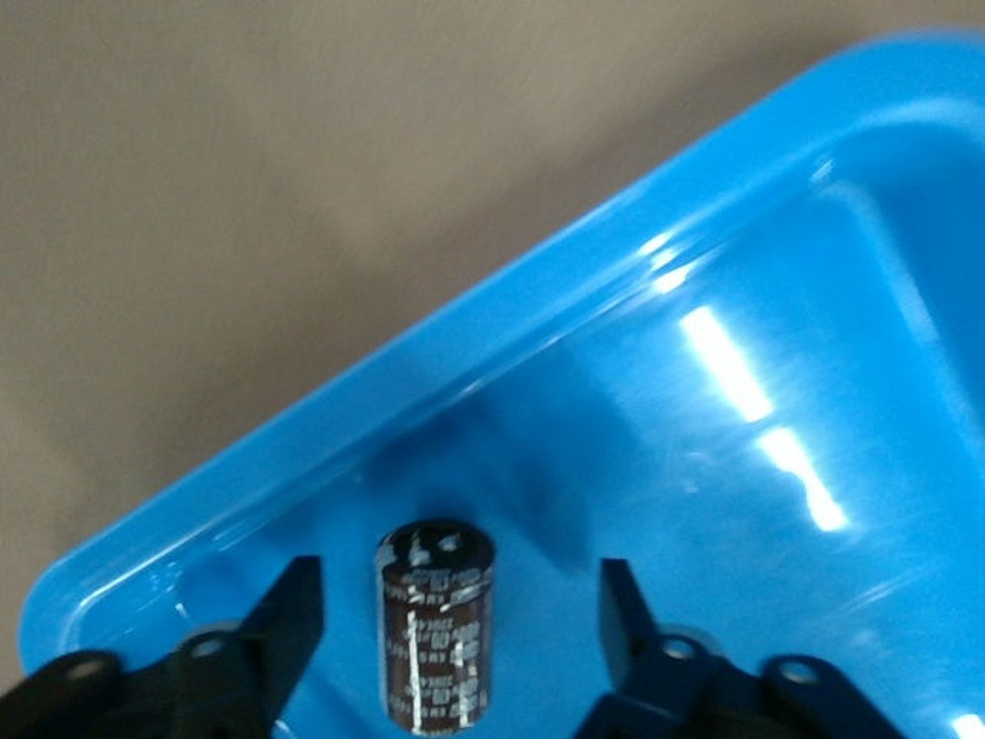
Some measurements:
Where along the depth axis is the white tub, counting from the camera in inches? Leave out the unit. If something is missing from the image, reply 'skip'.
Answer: skip
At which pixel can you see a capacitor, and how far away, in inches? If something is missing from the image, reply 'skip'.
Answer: (437,622), 5.3 in
